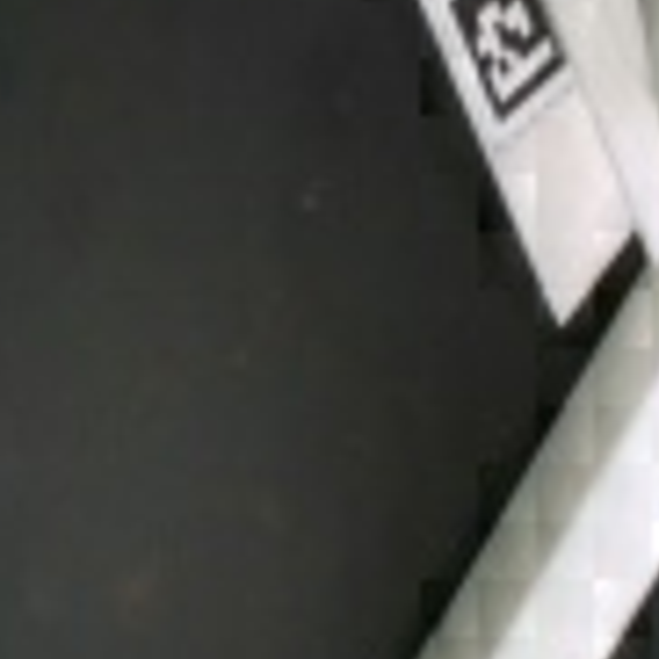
[request] Camera-to-pixel (409, 611) range?
[A] 445 millimetres
[B] 129 millimetres
[C] 195 millimetres
[D] 294 millimetres
[reply] D
[request] depth of pixel (575, 568)
[A] 67 millimetres
[B] 133 millimetres
[C] 263 millimetres
[D] 34 millimetres
[reply] C
[request] I'd like the distance from the camera to pixel (97, 286).
[A] 276 millimetres
[B] 593 millimetres
[C] 1274 millimetres
[D] 2737 millimetres
[reply] A
[request] what depth is pixel (148, 300) at
[A] 158 millimetres
[B] 278 millimetres
[reply] B
[request] I'm wondering how far pixel (604, 488) is from pixel (409, 611).
[A] 58 millimetres
[B] 31 millimetres
[reply] A
[request] What's the depth of pixel (604, 488) in this frame?
[A] 261 millimetres
[B] 77 millimetres
[C] 482 millimetres
[D] 141 millimetres
[reply] A
